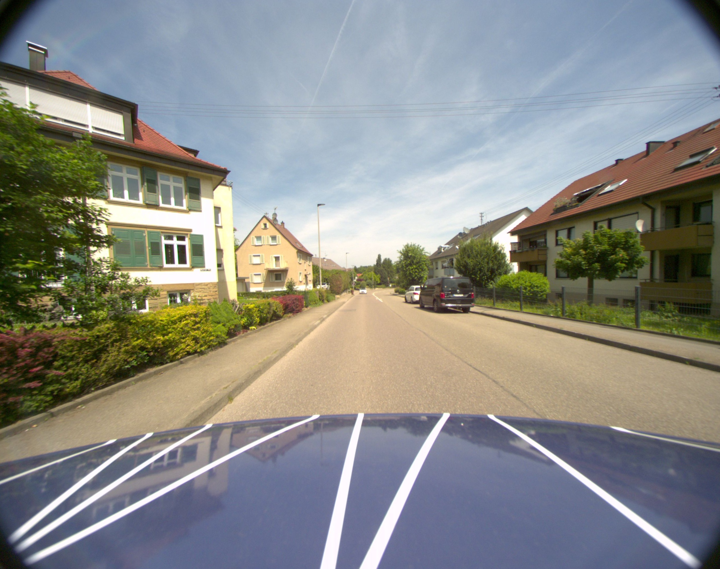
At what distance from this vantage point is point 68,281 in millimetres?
3309

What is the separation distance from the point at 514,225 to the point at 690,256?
18751mm

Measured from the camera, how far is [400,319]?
39.5 ft

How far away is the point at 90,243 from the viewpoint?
3.41 metres

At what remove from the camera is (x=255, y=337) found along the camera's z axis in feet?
25.0

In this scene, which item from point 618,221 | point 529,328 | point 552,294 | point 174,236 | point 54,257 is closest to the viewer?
point 54,257

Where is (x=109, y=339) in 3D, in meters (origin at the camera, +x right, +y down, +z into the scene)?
(-3.45, 0.71, 3.46)

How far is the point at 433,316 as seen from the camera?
42.2 ft

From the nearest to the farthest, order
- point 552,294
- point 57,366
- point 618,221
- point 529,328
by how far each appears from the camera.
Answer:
1. point 57,366
2. point 529,328
3. point 618,221
4. point 552,294

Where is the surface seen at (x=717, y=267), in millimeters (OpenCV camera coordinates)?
(16236, -883, 11517)

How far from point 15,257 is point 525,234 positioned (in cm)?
2963

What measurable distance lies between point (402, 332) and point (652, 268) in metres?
15.8

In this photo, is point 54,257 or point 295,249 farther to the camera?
point 295,249

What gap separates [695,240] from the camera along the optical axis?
11.6 meters

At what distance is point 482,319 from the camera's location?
11660mm

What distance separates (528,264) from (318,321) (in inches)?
922

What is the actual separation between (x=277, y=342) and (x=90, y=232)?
444cm

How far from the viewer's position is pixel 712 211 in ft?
38.0

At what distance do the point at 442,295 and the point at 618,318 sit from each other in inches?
263

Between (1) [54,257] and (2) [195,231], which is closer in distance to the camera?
(1) [54,257]

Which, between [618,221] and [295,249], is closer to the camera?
[618,221]

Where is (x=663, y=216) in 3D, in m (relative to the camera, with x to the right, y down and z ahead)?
(16.23, -3.83, 13.60)

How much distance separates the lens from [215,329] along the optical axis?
5957 millimetres
